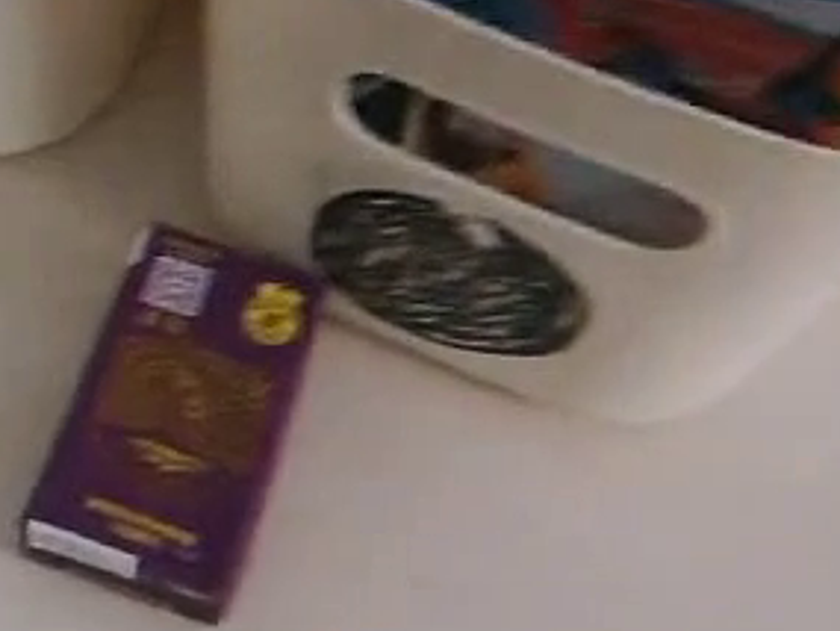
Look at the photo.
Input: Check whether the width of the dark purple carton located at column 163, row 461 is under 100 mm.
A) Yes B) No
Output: A
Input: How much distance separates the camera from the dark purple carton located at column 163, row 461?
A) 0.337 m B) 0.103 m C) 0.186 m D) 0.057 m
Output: A
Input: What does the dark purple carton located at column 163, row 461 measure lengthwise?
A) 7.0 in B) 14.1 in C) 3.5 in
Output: C
